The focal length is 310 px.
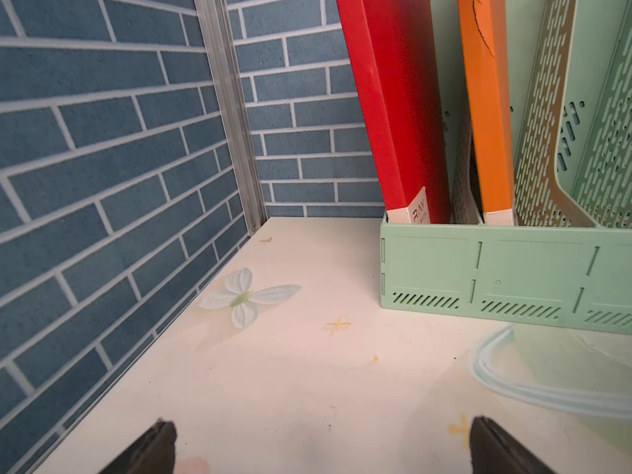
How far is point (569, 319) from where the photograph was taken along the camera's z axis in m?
0.255

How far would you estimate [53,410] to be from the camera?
0.284m

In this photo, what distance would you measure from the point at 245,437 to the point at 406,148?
0.253 meters

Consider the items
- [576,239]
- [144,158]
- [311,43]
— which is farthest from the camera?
[311,43]

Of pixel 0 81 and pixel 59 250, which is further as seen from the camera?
pixel 59 250

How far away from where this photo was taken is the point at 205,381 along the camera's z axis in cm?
26.6

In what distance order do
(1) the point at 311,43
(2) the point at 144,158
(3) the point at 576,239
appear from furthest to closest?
(1) the point at 311,43
(2) the point at 144,158
(3) the point at 576,239

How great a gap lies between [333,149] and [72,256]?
37.3 cm

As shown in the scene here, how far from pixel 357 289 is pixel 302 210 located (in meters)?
0.265

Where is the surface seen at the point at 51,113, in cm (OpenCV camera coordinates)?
(-23.4, -10.3, 28.2)

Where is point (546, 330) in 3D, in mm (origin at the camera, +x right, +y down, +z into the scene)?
(205, 78, 264)

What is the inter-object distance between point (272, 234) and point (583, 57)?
0.454 m

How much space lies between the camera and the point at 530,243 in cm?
24.0

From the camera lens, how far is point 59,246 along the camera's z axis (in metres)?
0.287

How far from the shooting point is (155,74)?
38.9 cm

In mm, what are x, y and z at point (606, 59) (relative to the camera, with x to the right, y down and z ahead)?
(340, -195, 361)

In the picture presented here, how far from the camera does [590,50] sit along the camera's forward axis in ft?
1.191

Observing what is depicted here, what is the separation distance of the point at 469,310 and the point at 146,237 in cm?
36.8

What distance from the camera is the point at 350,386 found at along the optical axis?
24.4cm

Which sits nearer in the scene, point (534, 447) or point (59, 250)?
point (534, 447)

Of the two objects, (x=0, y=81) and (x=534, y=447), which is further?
(x=0, y=81)

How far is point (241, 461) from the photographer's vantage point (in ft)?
0.671

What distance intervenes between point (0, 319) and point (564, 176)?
0.639 m
